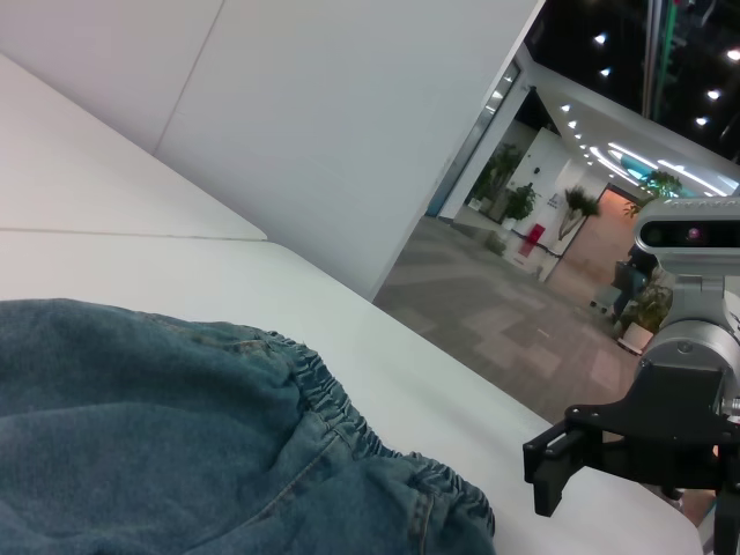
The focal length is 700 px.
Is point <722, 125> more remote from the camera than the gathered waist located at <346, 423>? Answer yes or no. yes
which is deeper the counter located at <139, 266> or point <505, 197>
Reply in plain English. I think point <505, 197>.
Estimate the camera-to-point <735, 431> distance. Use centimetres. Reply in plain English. It's 34.6 cm away.
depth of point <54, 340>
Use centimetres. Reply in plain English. About 34.6 cm from the camera.
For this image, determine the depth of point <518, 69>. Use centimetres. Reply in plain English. About 541.7 cm from the camera.
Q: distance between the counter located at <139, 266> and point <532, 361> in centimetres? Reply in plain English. 326.8 cm or so.
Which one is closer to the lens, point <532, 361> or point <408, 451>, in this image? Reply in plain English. That's point <408, 451>.
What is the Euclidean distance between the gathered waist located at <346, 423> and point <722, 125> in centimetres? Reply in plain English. It comes to 553.4 cm.
